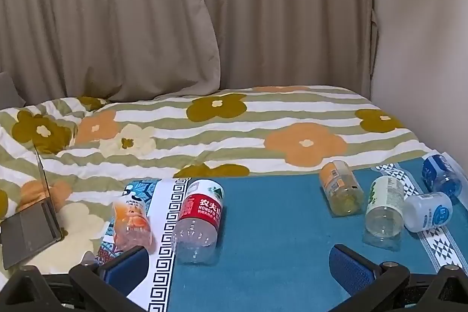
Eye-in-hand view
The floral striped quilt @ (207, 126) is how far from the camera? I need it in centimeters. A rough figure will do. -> ~109 centimeters
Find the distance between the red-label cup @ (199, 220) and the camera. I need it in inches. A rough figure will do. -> ~15 inches
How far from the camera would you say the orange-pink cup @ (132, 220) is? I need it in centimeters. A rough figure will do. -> ~38 centimeters
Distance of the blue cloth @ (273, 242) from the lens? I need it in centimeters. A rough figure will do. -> ~41 centimeters
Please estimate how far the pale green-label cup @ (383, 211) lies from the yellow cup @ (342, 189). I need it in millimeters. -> ~74 millimeters
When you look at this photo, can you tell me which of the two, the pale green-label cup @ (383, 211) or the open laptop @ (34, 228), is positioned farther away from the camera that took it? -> the open laptop
